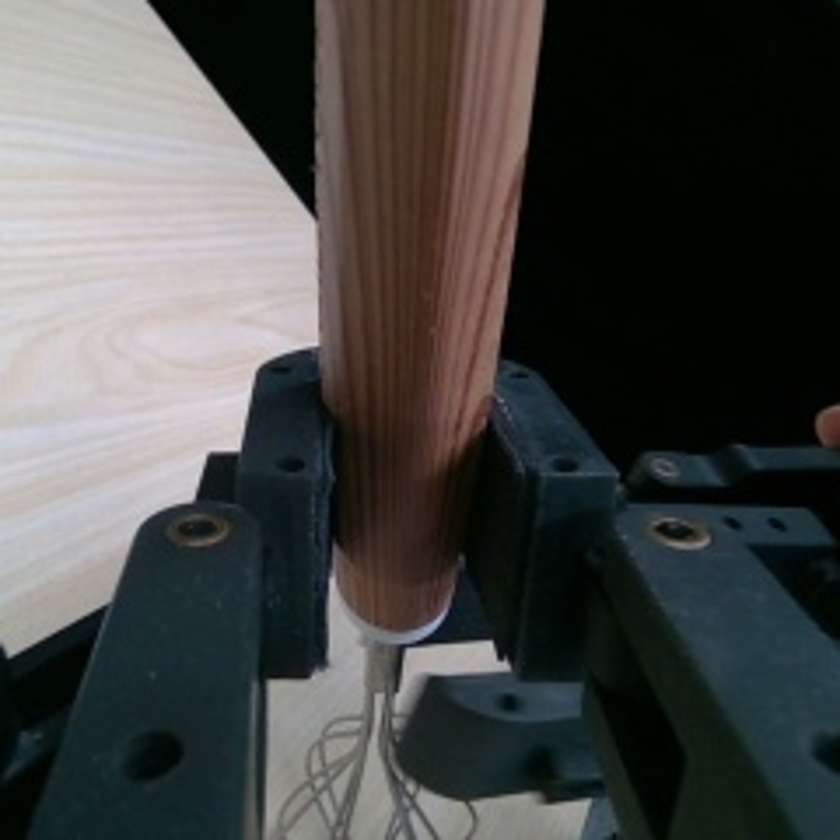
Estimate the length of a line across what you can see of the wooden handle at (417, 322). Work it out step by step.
True span ≈ 2.0 cm
Edge pixels: (323, 322), (502, 322)
Span in the image = 502 - 323 = 179 px
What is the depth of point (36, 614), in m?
0.200
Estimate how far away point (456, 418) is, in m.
0.088
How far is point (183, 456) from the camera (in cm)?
27.4
